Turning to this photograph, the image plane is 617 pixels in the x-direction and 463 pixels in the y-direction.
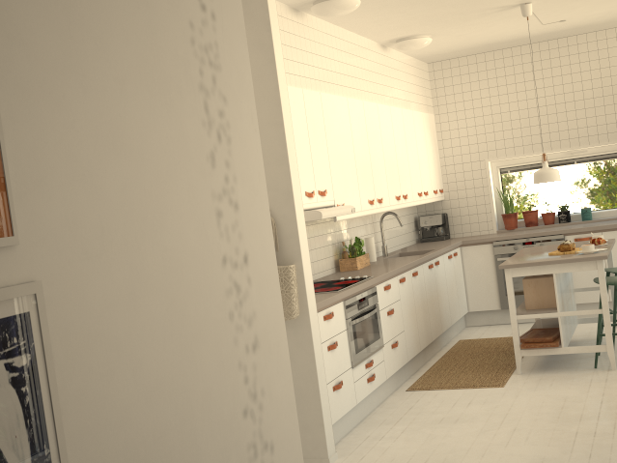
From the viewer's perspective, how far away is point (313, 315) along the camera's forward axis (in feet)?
16.4

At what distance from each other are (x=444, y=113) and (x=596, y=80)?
1.62 m

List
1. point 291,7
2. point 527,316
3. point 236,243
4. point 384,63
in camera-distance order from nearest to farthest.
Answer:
point 236,243, point 291,7, point 527,316, point 384,63

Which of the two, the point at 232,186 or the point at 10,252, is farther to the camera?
the point at 232,186

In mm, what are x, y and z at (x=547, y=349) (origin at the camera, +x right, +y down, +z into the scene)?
(1829, 900, 6537)

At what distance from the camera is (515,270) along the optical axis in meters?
6.58

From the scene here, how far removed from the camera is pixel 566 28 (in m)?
8.47

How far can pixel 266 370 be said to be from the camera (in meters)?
1.77

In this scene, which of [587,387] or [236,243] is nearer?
[236,243]

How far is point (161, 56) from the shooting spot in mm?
1524

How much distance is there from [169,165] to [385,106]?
6485 millimetres

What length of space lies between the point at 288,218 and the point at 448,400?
2068 mm

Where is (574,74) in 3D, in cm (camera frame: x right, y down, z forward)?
(278, -164, 901)

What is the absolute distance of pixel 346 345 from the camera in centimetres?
559

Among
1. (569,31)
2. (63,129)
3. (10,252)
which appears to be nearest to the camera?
(10,252)

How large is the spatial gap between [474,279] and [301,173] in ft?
12.4

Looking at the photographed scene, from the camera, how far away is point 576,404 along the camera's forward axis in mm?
5581

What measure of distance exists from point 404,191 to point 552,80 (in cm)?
230

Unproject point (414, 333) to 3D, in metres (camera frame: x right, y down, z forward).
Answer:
(0.88, 0.85, 7.09)

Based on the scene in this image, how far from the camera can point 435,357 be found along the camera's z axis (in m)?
7.75

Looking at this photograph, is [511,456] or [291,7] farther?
[291,7]

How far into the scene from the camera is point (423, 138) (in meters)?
9.00

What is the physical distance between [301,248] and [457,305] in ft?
13.2
